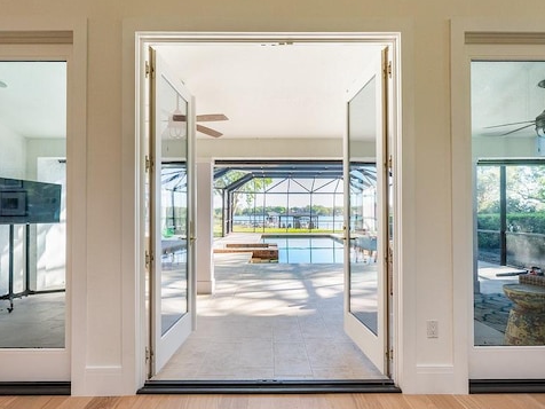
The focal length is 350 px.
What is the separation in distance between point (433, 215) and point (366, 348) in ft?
3.98

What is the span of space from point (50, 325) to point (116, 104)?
1.62 m

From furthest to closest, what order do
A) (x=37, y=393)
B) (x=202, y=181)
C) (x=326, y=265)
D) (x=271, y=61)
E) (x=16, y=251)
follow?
(x=326, y=265) → (x=202, y=181) → (x=271, y=61) → (x=16, y=251) → (x=37, y=393)

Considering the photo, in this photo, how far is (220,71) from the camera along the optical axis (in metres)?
3.62

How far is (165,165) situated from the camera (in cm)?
289

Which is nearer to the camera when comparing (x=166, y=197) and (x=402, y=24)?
(x=402, y=24)

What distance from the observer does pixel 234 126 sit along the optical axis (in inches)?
221

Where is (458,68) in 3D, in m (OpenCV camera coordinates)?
(1.24, -0.91, 2.39)

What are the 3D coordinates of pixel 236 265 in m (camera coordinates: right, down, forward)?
(-0.86, 1.45, 8.36)

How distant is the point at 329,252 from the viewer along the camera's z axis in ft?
39.5

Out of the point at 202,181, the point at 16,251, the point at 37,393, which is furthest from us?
the point at 202,181

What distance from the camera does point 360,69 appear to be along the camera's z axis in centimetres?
356

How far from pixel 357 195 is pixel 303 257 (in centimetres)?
840

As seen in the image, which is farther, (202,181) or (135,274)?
(202,181)

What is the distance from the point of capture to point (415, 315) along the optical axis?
7.66 feet

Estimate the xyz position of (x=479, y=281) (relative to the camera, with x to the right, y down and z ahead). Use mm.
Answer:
(1470, 548, 2506)

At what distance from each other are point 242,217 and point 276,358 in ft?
54.3

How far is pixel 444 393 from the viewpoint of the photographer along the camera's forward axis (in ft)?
7.52

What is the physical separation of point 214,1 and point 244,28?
27cm

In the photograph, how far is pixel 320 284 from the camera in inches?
241

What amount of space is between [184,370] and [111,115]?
6.27 feet

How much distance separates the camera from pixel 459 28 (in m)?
2.38

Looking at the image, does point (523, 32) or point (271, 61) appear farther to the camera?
point (271, 61)
